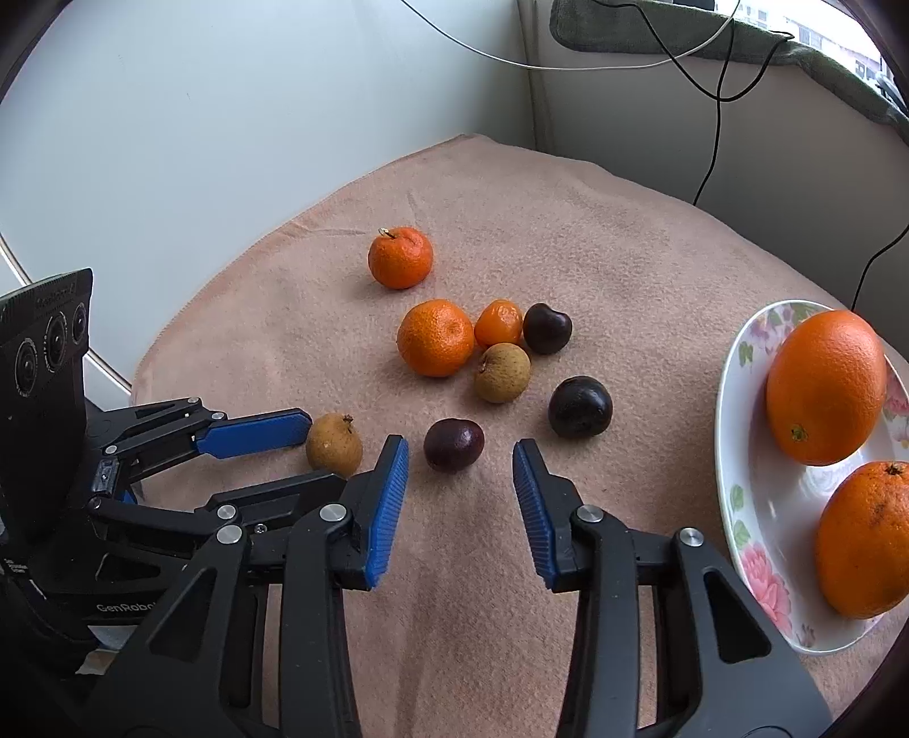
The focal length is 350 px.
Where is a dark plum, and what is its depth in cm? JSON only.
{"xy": [453, 444], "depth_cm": 12.9}
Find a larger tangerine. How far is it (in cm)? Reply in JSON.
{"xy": [435, 336], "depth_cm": 15.5}
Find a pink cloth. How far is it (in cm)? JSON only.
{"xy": [625, 227], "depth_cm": 21.4}
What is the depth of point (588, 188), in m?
0.250
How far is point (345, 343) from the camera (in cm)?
19.4
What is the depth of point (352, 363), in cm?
18.3
